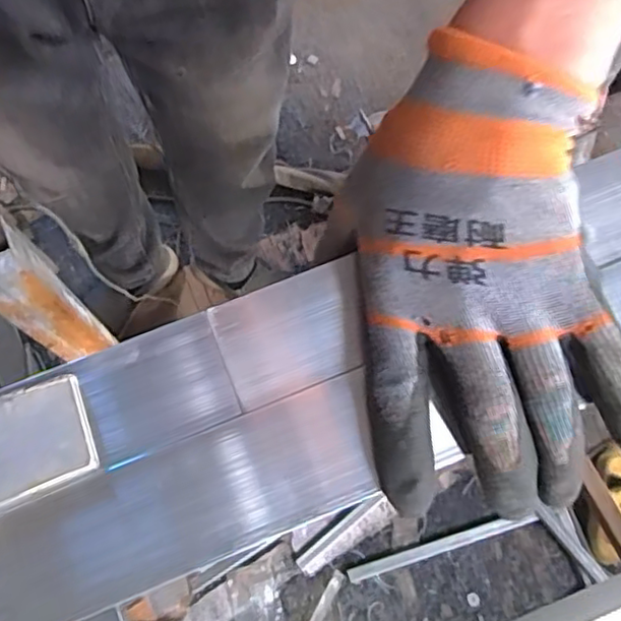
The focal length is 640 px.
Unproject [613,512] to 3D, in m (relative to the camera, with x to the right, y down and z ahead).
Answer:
(0.481, 0.321, 1.074)

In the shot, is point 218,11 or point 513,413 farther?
point 218,11

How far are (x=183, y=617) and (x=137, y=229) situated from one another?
2.044ft

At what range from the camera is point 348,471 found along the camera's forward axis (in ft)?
1.046

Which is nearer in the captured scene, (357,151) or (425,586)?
(425,586)

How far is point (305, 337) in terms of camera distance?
29.5cm

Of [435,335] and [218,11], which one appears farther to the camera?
[218,11]

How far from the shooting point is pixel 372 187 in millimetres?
277

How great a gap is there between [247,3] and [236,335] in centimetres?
41.5

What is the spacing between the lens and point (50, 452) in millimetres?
270

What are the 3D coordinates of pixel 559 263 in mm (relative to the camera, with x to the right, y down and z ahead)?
(97, -19, 256)

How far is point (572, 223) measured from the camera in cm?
26.0

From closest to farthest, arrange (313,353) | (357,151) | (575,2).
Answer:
1. (575,2)
2. (313,353)
3. (357,151)

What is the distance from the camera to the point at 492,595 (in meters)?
1.107

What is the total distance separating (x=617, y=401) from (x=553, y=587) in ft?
3.275

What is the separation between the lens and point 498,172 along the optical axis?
0.827 feet

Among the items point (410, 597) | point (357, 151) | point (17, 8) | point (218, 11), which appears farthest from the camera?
point (357, 151)

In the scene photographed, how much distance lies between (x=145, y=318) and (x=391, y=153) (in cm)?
93.8

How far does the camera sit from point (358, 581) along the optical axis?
109.0cm

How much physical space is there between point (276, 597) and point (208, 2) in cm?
90.5

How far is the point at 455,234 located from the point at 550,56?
0.077 meters

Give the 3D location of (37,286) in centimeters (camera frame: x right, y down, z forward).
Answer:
(-22.1, -2.0, 50.8)

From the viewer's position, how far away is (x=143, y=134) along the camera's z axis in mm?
1268
